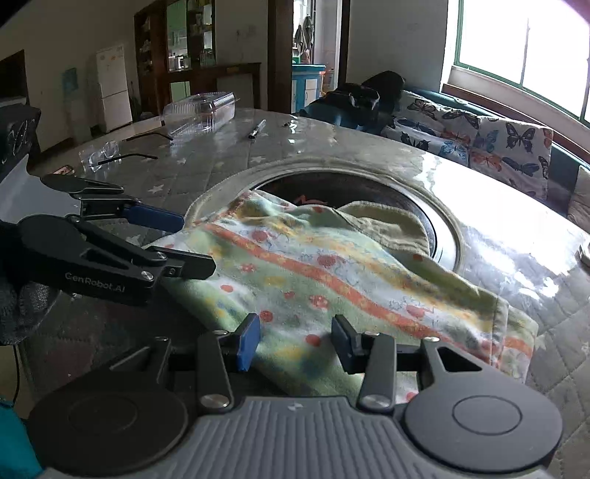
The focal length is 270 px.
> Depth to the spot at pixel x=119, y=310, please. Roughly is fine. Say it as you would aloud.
Nineteen centimetres
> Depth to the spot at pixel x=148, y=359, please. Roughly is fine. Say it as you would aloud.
Seven centimetres
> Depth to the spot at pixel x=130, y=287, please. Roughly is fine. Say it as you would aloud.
Twelve centimetres
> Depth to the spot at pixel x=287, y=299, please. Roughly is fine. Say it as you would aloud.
Nineteen centimetres
